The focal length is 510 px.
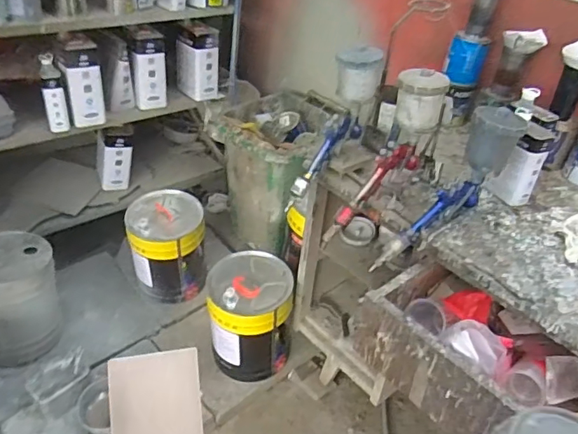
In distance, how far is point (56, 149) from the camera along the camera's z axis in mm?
1930

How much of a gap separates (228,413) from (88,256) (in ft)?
2.796

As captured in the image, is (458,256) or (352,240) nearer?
(458,256)

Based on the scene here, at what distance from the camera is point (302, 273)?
1515 millimetres

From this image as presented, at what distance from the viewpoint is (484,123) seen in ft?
3.225

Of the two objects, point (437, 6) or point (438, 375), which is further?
point (437, 6)

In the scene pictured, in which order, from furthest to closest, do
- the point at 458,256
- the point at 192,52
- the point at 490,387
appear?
the point at 192,52
the point at 458,256
the point at 490,387

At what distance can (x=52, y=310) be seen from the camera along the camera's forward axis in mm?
1674

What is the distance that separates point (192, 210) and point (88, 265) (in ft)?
1.778

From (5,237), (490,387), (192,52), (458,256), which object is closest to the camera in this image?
(490,387)

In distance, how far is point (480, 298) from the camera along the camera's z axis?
1.067 m

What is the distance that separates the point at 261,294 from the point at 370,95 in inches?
26.37

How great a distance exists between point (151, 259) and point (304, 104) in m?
0.842

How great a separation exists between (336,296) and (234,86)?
96.6 cm

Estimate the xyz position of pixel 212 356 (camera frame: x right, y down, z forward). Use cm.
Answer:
(-25.9, 46.8, 171.3)

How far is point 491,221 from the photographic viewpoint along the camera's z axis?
3.684 ft

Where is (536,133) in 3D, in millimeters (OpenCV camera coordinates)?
(552, -186, 1124)

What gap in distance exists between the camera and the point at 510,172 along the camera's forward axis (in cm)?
119.7

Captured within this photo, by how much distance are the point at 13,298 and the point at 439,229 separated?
3.901 feet

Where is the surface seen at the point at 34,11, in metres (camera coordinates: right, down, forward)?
(-0.744, -0.600, 1.485)

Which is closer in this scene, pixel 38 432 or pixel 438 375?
pixel 438 375

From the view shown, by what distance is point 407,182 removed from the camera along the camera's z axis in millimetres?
1212

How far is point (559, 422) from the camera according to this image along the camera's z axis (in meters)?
0.180
